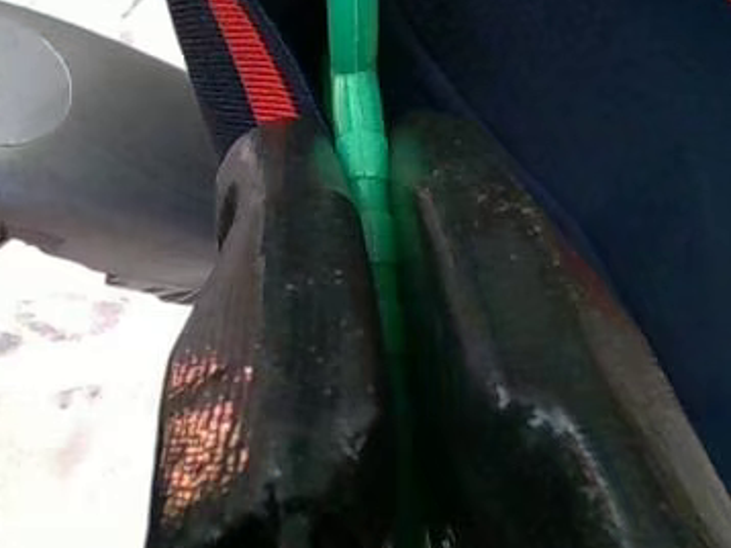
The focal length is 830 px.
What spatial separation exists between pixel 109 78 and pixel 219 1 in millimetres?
190

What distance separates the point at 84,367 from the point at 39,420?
0.258ft

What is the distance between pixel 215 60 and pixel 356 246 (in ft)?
0.138

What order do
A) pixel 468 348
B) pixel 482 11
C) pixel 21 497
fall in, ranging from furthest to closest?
pixel 21 497, pixel 482 11, pixel 468 348

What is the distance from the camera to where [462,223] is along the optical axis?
2.68 inches

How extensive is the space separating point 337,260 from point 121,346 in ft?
3.049

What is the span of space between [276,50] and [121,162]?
19.1 cm

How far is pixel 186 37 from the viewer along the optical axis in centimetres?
10.3

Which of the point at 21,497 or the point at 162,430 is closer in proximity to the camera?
the point at 162,430

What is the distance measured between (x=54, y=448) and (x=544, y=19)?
3.020 feet

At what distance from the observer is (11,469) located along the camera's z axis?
3.031 ft

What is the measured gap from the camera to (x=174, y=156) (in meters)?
0.282

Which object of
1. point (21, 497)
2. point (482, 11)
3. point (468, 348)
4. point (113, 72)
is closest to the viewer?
point (468, 348)

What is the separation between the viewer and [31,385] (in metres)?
0.955

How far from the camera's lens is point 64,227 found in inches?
10.75

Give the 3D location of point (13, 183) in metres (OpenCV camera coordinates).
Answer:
(-0.112, -0.029, 0.250)

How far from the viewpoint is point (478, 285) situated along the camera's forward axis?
63 millimetres

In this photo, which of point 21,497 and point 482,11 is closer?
point 482,11

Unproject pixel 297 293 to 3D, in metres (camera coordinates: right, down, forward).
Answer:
(-0.005, 0.001, 0.061)

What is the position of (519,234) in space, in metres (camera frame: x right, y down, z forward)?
(0.012, -0.003, 0.067)

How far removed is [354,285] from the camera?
0.209ft

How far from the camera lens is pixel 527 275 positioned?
0.063m
